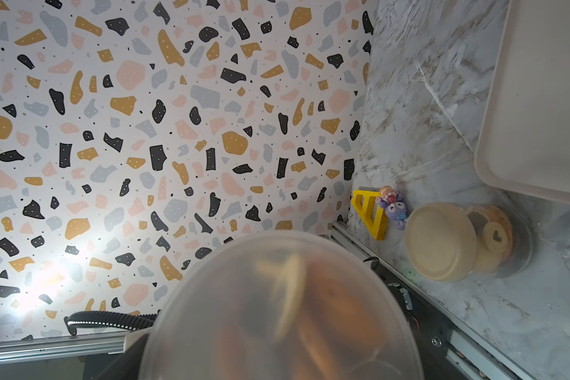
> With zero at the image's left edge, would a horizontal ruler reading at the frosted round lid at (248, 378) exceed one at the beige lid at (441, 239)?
no
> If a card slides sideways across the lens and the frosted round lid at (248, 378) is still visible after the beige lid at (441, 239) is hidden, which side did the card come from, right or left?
right
